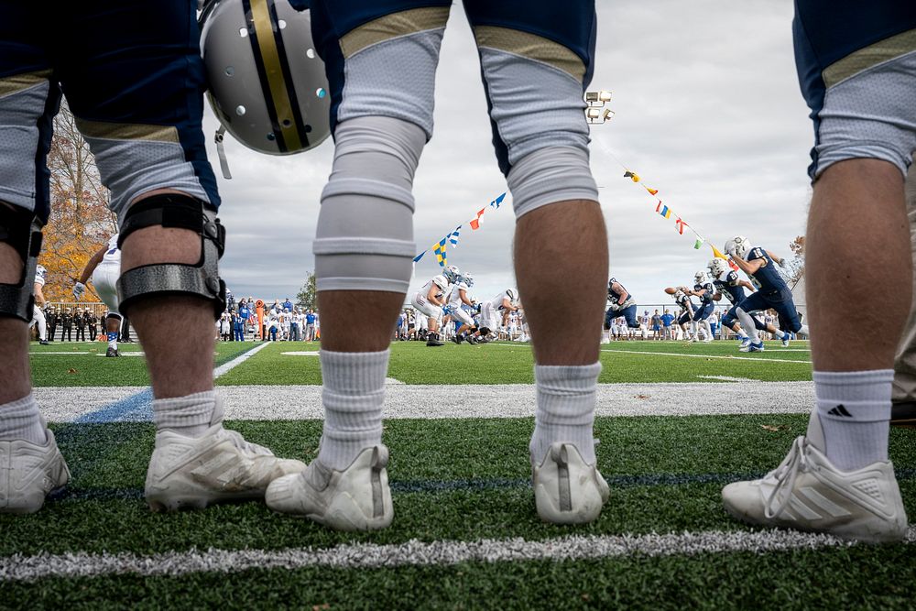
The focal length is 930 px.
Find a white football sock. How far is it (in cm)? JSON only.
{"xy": [351, 404], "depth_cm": 130.9}
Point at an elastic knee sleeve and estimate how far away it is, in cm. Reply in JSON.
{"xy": [369, 208], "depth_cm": 132.3}
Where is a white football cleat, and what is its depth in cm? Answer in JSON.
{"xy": [823, 497], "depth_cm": 128.6}
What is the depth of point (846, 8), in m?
1.35
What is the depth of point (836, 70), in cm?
137.9
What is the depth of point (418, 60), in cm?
137.4
